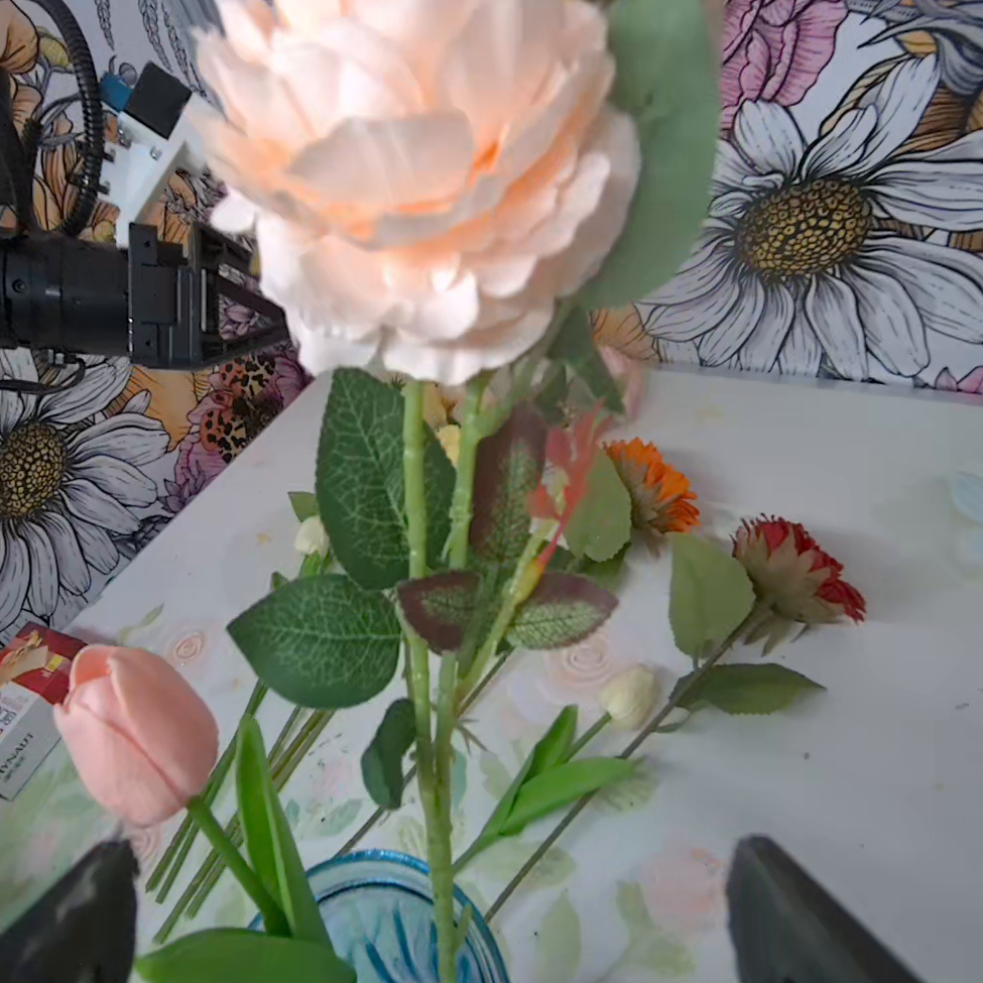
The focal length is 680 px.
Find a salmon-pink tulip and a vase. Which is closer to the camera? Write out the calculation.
Salmon-pink tulip: at (136, 719), depth ≈ 16.7 cm
Vase: at (371, 887), depth ≈ 22.1 cm
Depths: 16.7 < 22.1
Answer: salmon-pink tulip
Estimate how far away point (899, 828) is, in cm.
36.2
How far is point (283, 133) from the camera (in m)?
0.097
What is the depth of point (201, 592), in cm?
67.7
